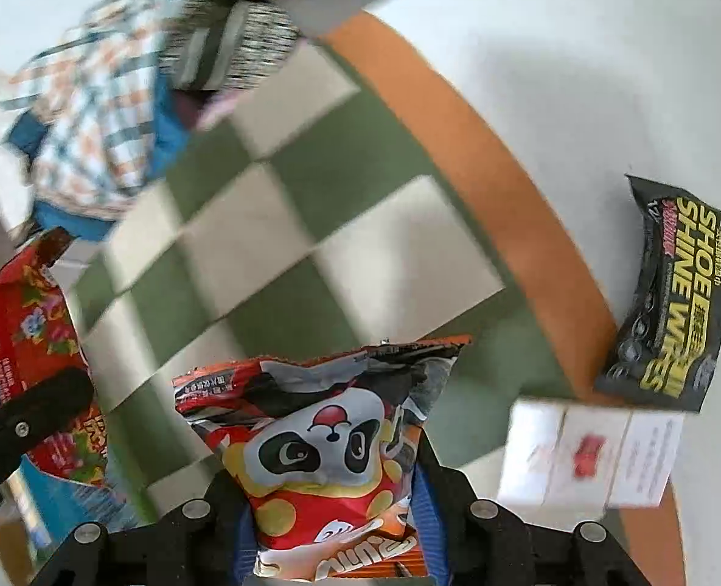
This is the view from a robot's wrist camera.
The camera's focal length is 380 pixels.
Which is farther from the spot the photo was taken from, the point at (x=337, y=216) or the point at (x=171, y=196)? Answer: The point at (x=171, y=196) is deeper.
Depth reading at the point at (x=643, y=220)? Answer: It's 14.1 cm away.
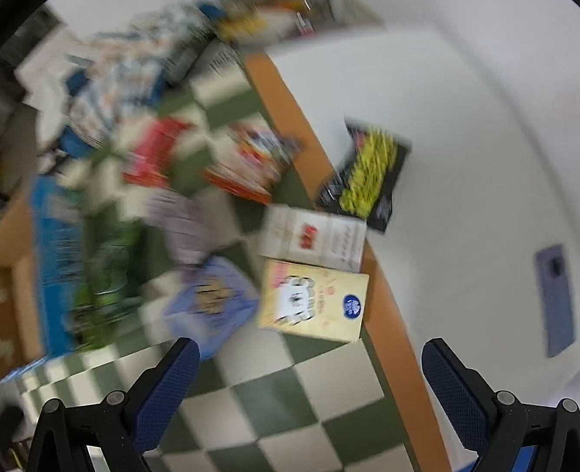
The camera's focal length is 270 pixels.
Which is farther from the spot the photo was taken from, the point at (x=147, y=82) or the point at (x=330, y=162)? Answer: The point at (x=147, y=82) is deeper.
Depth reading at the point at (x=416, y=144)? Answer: It's 32.1 cm away.
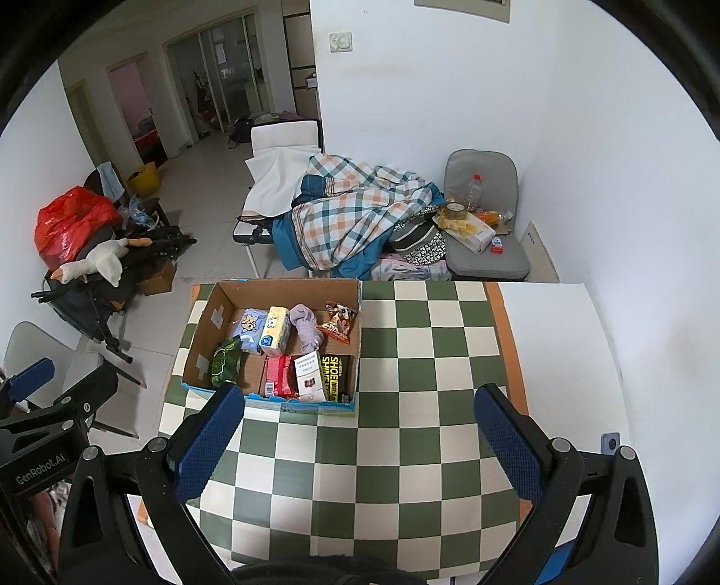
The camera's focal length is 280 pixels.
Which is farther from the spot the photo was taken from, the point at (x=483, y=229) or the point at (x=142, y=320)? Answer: The point at (x=142, y=320) is deeper.
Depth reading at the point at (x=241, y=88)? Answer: It's 285.6 cm away.
